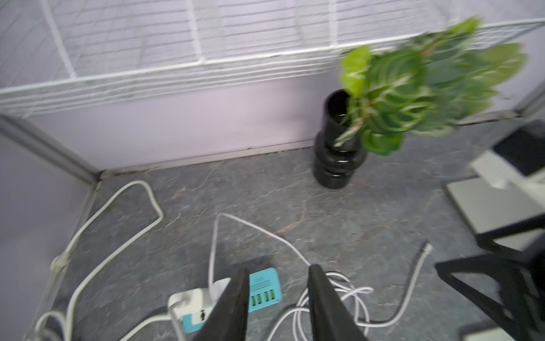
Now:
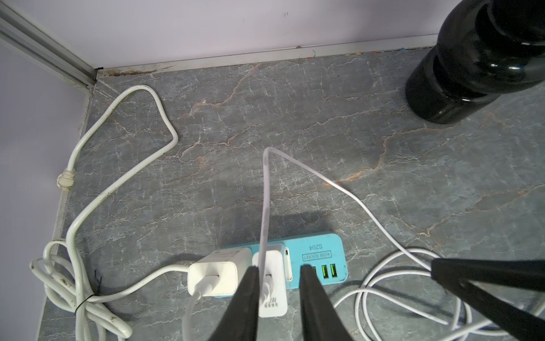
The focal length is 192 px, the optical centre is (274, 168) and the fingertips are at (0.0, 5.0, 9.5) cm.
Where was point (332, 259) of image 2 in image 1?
[270, 286]
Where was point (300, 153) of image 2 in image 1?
[251, 217]
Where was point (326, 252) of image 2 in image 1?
[267, 282]
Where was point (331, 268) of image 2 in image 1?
[270, 293]
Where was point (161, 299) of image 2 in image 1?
out of view
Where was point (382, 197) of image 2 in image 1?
[305, 240]
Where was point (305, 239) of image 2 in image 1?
[252, 275]
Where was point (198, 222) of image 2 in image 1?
[175, 278]
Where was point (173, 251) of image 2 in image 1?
[152, 306]
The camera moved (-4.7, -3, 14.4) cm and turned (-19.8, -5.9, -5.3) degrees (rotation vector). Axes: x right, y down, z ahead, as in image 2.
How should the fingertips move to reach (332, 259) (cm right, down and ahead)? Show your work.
In image 1: (270, 286)
Lens distortion: small
With the camera's turn undone = (270, 286) rotated by (19.8, 5.9, 5.3) degrees = (283, 208)
Disparity in y = 208 - 259 = -51 px
Pixels from centre = 208 - 168 = 40 px
Depth = (focal length · move down - pixels from centre · move ahead) / disparity = (192 · (-3) - 40 · 14.4) / (-51) = (-576 - 576) / (-51) = -1152 / (-51) = 22.6 cm
Right of the camera ≈ 6.8 cm
Down from the camera ≈ 10.0 cm
Offset = (right, down, depth) - fingertips = (6.8, 10.0, 22.6) - (0.0, 5.0, 9.5) = (6.8, 5.0, 13.1) cm
Between the fingers? no
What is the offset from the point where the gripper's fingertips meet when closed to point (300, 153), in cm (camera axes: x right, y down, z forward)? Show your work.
In image 1: (251, 217)
Lens distortion: small
With the camera's turn undone = (251, 217) rotated by (19.8, 5.9, 5.3) degrees = (270, 148)
Disparity in x = 270 - 300 = -30 px
Pixels from centre = 270 - 274 = -4 px
Depth = (focal length · move right - pixels from centre · move ahead) / disparity = (192 · (-4.7) - (-4) · 14.4) / (-30) = (-902.4 - (-57.6)) / (-30) = -844.8 / (-30) = 28.2 cm
Right of the camera ≈ 3.8 cm
Down from the camera ≈ -2.0 cm
Offset = (right, down, depth) - fingertips = (3.8, -2.0, 28.2) - (0.0, 5.0, 9.5) = (3.8, -7.0, 18.7) cm
Between the fingers? no
